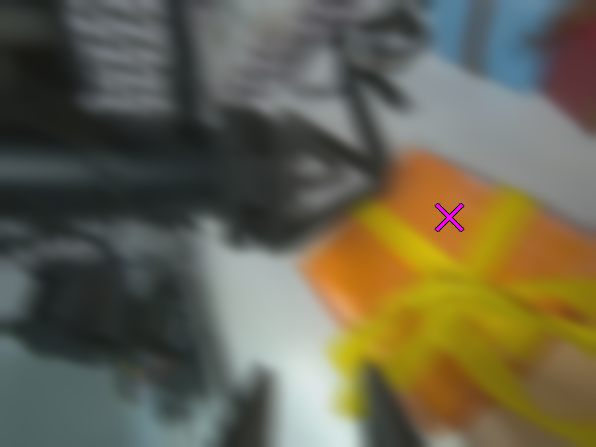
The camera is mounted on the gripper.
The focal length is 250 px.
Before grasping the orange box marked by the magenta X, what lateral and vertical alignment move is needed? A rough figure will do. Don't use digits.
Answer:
Right: four inches, then up: one inch.
